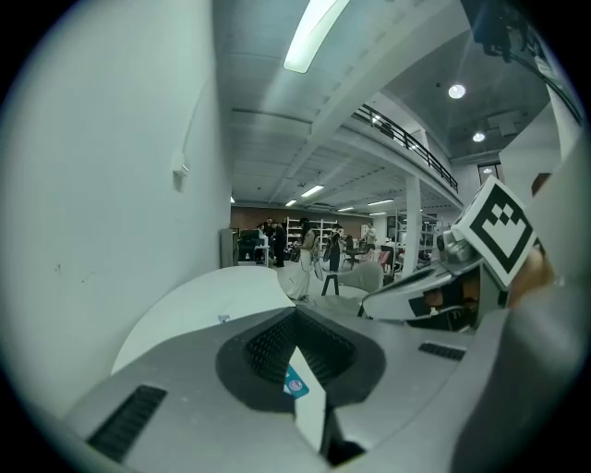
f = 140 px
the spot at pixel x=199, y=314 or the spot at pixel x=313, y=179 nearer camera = spot at pixel x=199, y=314
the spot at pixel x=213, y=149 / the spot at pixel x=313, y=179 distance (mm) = 3283
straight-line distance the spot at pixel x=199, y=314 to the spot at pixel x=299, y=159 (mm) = 2869
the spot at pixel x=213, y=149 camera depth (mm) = 1008
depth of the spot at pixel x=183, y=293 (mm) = 494
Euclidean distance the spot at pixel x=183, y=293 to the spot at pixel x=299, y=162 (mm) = 2814
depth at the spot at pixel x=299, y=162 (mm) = 2590
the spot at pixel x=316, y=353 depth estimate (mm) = 74
